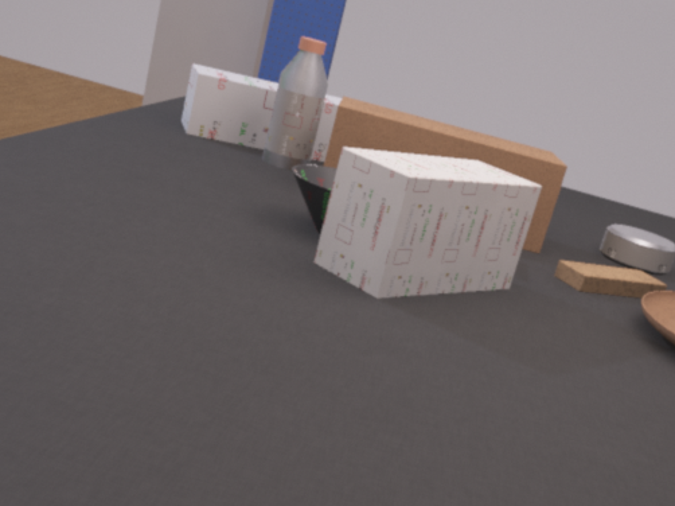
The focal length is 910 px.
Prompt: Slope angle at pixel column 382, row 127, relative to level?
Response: approximately 90 degrees

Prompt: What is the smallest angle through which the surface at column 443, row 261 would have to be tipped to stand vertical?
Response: approximately 0 degrees

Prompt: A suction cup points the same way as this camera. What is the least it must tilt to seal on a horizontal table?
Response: approximately 75 degrees

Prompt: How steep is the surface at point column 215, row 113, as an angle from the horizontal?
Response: approximately 90 degrees

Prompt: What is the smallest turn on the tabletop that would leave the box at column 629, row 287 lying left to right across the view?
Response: approximately 24 degrees

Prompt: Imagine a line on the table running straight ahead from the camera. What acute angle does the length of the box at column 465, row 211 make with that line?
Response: approximately 44 degrees

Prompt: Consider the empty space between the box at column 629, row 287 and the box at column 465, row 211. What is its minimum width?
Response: approximately 97 millimetres

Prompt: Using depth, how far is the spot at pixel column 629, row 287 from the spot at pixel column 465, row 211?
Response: approximately 260 millimetres

